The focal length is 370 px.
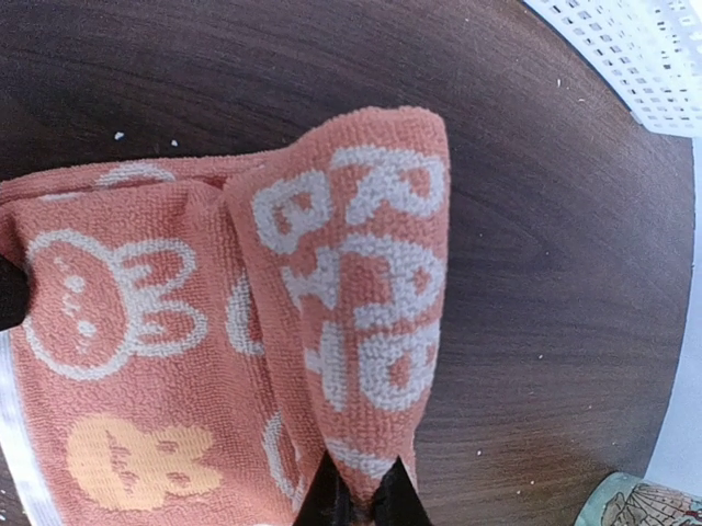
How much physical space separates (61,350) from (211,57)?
117mm

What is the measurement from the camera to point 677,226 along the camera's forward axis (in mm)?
248

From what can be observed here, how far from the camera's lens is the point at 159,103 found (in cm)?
11.4

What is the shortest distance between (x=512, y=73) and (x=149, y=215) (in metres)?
0.184

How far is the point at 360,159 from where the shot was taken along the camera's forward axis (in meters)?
0.070

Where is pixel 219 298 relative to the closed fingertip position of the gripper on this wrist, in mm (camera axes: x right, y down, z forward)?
(-42, -43, 13)

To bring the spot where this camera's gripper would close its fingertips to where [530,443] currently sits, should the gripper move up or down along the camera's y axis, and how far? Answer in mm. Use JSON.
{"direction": "down", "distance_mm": 50}

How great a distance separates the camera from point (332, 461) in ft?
0.255

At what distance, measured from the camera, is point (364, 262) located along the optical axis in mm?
70

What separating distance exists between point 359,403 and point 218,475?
3.04 inches

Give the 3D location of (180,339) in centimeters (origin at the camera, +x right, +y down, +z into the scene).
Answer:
(-5.5, 2.4, 10.5)

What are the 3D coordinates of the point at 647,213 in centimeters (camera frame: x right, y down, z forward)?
(22.4, -3.7, 22.3)

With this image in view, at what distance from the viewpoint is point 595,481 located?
0.212 m

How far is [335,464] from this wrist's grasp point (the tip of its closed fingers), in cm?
1.8

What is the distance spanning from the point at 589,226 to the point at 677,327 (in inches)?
7.42

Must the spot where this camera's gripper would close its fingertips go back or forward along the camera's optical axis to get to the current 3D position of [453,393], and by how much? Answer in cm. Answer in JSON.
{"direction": "forward", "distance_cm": 6.6}

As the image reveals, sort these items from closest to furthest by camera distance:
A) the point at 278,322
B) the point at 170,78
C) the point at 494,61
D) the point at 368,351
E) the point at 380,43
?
the point at 368,351
the point at 278,322
the point at 170,78
the point at 380,43
the point at 494,61

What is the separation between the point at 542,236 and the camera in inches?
6.96

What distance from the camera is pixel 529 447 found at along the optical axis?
179mm

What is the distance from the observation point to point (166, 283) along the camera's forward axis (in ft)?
0.338

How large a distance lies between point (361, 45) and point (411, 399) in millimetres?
139

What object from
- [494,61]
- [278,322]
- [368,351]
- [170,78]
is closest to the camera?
[368,351]

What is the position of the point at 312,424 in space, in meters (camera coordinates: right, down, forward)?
(-0.011, 0.042, 0.088)

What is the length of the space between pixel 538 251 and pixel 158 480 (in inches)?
7.70

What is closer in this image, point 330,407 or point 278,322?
point 330,407

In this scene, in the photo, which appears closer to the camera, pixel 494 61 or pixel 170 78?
pixel 170 78

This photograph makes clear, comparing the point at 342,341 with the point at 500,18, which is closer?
the point at 342,341
